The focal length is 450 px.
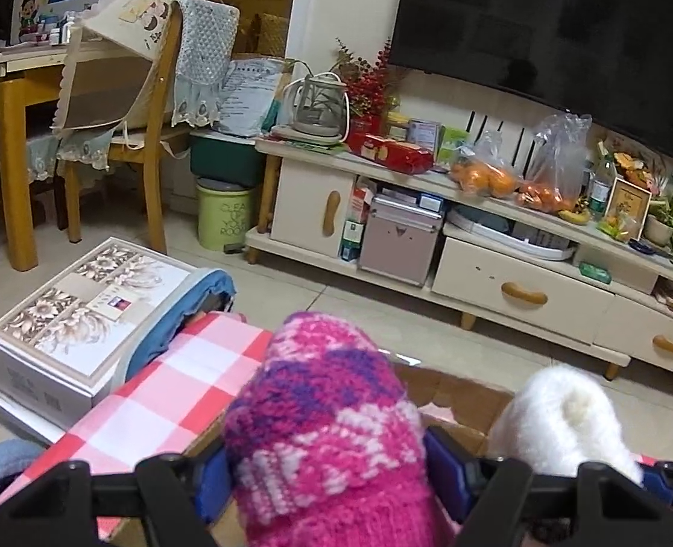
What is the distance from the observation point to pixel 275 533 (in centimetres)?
10.0

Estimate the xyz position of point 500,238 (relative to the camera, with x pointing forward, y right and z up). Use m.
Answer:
(1.160, 0.438, 0.102)

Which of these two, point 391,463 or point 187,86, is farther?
point 187,86

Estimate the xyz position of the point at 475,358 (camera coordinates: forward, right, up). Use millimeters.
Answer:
(1162, 375, -223)

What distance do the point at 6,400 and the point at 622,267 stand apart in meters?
1.38

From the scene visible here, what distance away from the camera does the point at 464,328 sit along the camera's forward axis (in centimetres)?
126.9

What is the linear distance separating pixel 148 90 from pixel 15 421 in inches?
41.74

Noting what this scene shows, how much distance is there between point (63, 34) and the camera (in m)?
1.06

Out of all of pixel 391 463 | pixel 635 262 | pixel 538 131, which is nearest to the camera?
pixel 391 463

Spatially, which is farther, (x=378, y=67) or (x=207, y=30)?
(x=378, y=67)

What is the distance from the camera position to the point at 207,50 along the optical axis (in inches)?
47.41

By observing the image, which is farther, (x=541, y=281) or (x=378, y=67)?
(x=378, y=67)

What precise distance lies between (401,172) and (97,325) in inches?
36.64

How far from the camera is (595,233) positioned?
1090 millimetres

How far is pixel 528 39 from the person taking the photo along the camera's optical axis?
1.13m

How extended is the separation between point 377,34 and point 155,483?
151.8 centimetres

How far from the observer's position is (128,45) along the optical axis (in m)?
1.00

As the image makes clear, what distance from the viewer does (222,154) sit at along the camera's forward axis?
1.36 m

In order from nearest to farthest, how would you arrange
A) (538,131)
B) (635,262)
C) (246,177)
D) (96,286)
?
(96,286) < (635,262) < (538,131) < (246,177)

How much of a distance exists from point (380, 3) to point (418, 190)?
68.9cm

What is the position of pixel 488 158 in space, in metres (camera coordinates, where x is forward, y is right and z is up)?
(1.193, 0.421, 0.332)

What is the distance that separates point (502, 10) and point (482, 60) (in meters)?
0.18

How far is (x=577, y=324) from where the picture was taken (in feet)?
3.75
